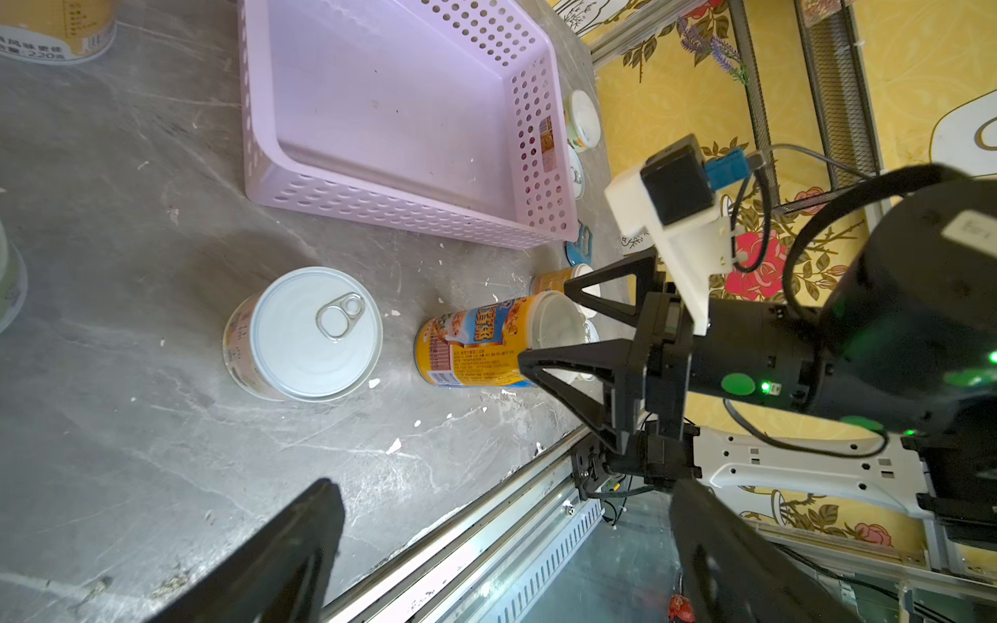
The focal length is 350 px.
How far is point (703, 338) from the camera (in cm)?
19.5
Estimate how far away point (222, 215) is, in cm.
22.7
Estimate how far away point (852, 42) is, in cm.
54.1
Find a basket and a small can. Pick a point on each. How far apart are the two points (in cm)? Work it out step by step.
Basket: at (403, 115), depth ≈ 35.3 cm
Small can: at (469, 344), depth ≈ 28.0 cm
Gap across the image ≈ 22.2 cm
Depth gap = 35.3 − 28.0 = 7.3 cm
Distance = √(gap across the image² + depth gap²) = √(22.2² + 7.3²) = 23.4 cm
